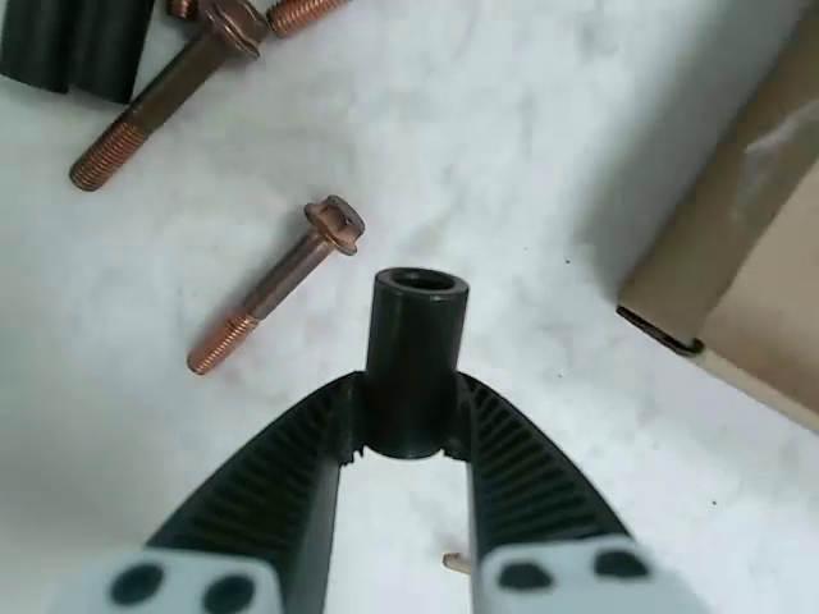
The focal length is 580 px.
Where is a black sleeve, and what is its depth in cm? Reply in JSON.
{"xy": [416, 338], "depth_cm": 11.0}
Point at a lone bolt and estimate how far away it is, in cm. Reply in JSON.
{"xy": [275, 303], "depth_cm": 17.6}
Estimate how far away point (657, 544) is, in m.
0.206
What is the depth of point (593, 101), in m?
0.169
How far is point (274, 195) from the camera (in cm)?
17.5
